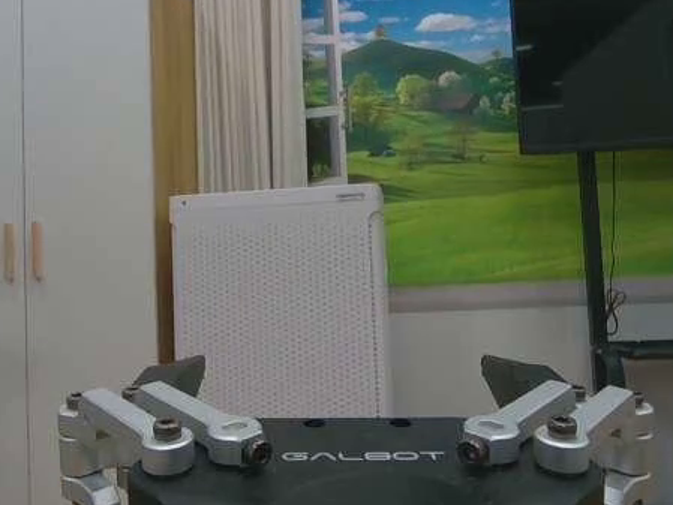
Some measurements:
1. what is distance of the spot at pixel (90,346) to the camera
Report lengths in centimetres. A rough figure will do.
160 centimetres.
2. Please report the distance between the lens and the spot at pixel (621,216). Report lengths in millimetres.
It's about 1879 millimetres away.
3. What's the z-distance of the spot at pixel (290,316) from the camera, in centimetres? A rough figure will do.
150 centimetres.
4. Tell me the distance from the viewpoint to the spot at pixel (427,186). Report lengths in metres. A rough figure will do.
I'd say 1.97 metres.
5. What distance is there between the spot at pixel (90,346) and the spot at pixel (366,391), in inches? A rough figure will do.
About 30 inches, straight-line.
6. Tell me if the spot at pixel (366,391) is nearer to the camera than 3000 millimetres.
Yes
